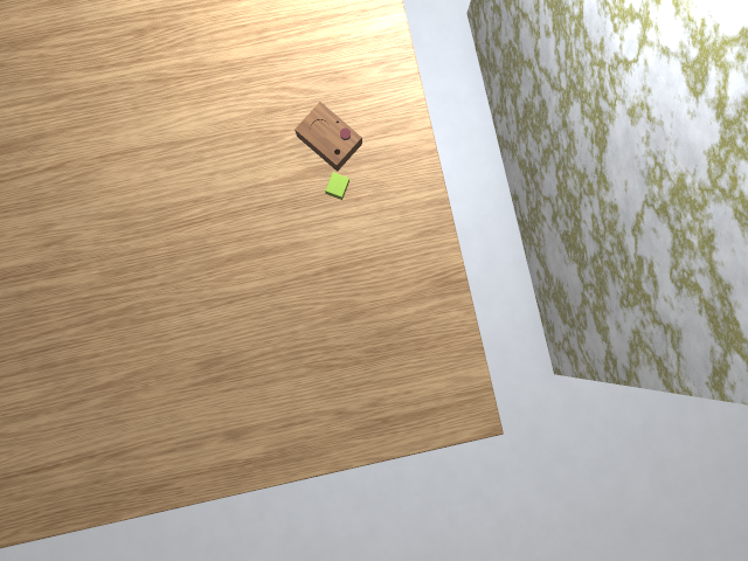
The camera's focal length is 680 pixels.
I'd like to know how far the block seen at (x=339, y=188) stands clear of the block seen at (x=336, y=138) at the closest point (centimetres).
0.8 cm
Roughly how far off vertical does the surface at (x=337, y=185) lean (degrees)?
90 degrees
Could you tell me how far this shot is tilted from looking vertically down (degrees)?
5 degrees
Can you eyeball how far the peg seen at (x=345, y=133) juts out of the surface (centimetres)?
1.0 cm
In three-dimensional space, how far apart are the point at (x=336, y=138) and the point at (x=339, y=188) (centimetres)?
8.3 cm
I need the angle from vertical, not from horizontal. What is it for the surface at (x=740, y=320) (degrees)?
0 degrees
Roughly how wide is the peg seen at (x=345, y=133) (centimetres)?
1.8 cm
